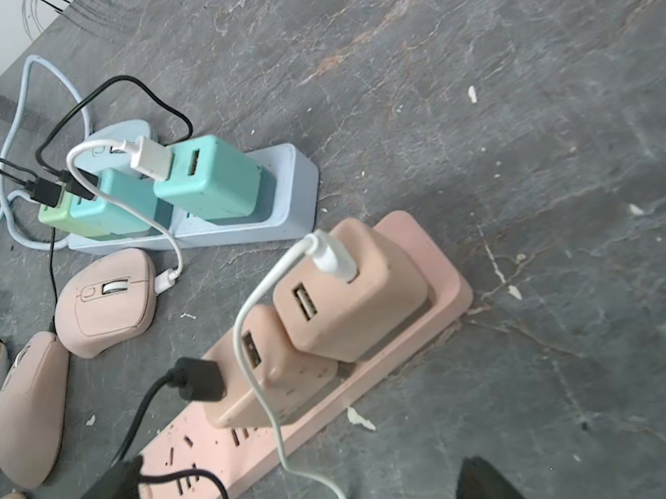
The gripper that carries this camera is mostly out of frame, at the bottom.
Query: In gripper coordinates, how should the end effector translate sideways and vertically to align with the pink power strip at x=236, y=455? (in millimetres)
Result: Move 31 mm to the left and 80 mm down.
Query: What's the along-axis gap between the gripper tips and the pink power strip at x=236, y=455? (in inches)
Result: Approx. 2.7 in.
